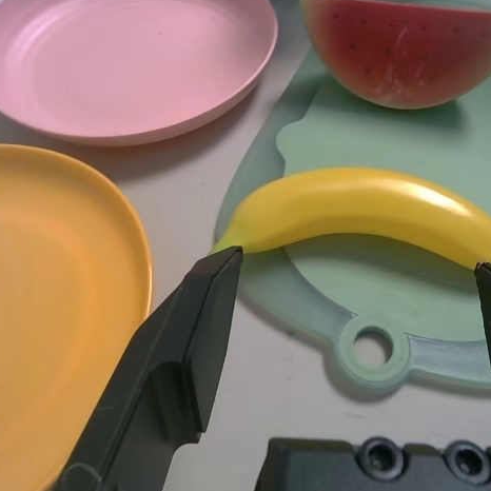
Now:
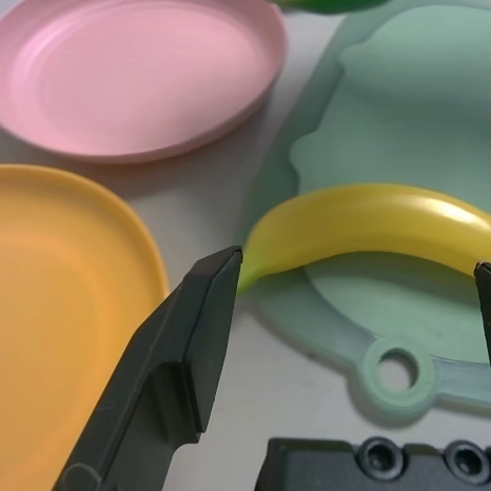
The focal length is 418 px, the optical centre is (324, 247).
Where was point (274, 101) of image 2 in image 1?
[262, 90]
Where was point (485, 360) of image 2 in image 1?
[458, 340]
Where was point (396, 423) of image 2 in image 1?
[370, 397]
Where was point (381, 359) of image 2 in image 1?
[357, 337]
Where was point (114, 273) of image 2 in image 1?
[100, 250]
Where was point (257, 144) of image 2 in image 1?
[245, 131]
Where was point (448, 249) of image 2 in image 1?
[424, 231]
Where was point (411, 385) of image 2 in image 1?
[385, 361]
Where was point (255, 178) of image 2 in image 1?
[242, 163]
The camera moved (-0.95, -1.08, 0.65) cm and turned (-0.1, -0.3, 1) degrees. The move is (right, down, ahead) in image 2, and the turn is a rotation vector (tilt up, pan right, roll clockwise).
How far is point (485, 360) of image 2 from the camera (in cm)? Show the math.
In image 1: (458, 340)
Lens distortion: small
Corrected for the turn = (458, 340) rotated by (0.1, 0.3, -1) degrees = (462, 337)
Disparity in x = 462 − 485 = -23 px
Pixels from centre = 462 − 324 = 138 px
Depth = (focal length × move right − pixels from centre × move ahead) ÷ disparity = (418 × (-0.95) − 138 × 0.65) ÷ (-23) = (-397.1 − 89.7) ÷ (-23) = -486.8 ÷ (-23) = 21.2 cm
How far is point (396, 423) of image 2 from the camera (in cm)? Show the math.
In image 1: (370, 397)
Lens distortion: small
Corrected for the turn = (370, 397) rotated by (0.1, 0.3, -1) degrees = (375, 395)
Disparity in y = 395 − 423 = -28 px
Pixels from centre = 395 − 247 = 148 px
Depth = (focal length × move down − pixels from centre × move ahead) ÷ disparity = (418 × (-1.08) − 148 × 0.65) ÷ (-28) = (-451.44 − 96.2) ÷ (-28) = -547.64 ÷ (-28) = 19.6 cm
